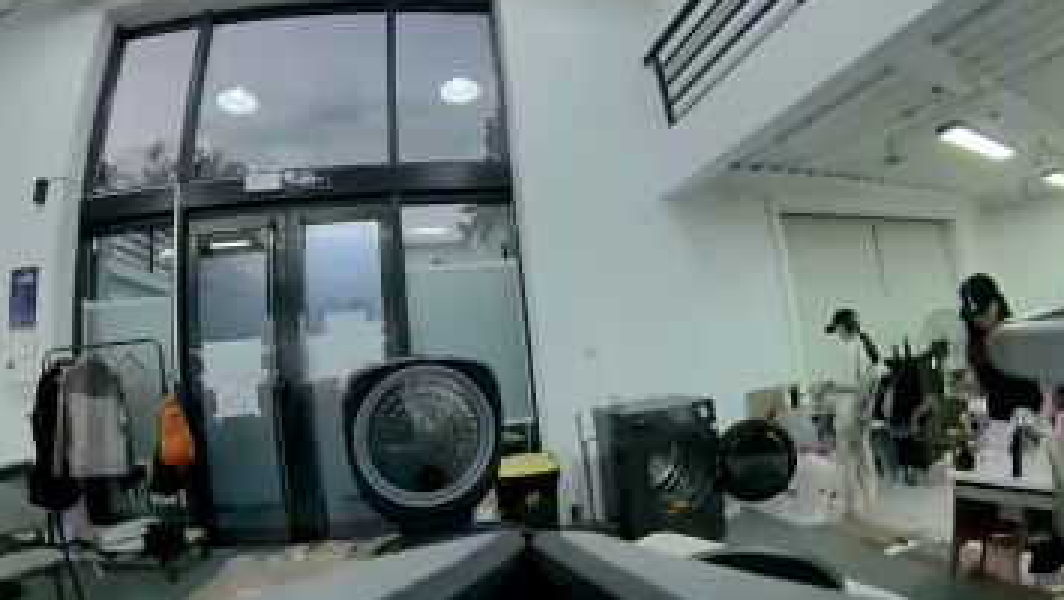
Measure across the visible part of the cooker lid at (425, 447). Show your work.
Actual span ~ 24.8 cm
Edges: (346, 447), (499, 447)
Apparent span = 499 - 346 = 153 px
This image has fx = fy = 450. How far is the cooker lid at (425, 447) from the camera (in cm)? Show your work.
Distance = focal length * actual span / apparent span = 450 * 24.8 / 153 = 72.9 cm
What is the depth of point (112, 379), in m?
2.450
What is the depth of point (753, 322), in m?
3.539
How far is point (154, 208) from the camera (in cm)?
281.8
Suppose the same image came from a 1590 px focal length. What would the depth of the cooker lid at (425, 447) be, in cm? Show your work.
Distance = focal length * actual span / apparent span = 1590 * 24.8 / 153 = 257.7 cm
